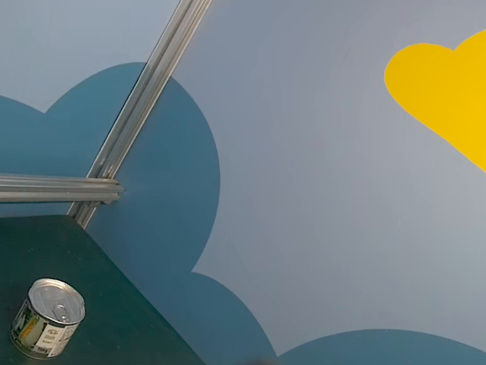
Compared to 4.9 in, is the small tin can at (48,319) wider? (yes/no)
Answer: No
